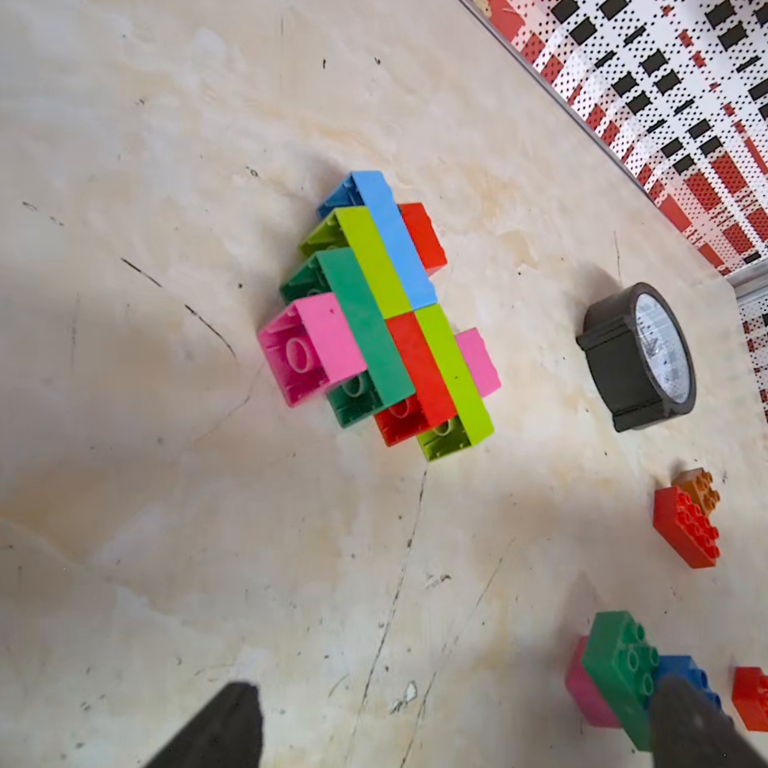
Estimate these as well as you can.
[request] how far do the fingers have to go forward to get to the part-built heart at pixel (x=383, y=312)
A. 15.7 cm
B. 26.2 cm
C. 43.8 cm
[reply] A.
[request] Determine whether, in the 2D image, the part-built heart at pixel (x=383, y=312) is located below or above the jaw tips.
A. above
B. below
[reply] A.
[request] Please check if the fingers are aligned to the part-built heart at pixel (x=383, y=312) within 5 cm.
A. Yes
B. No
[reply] A.
